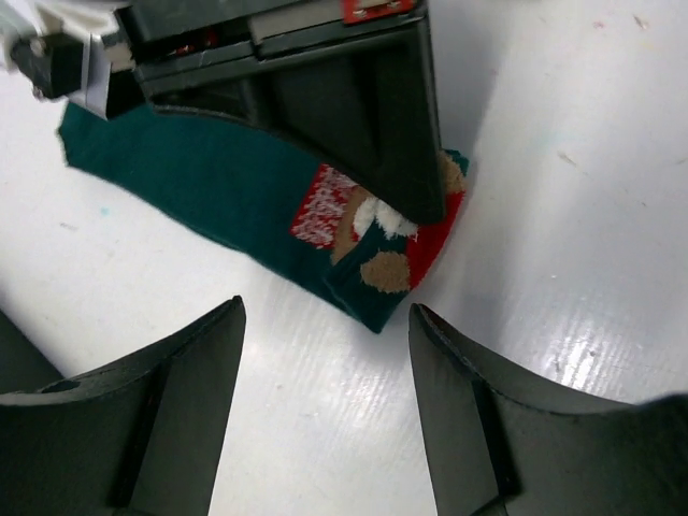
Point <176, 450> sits 0.091 meters from the camera.
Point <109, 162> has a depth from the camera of 0.257 meters.
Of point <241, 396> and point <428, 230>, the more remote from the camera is point <241, 396>.
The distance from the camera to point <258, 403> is 0.225 meters.
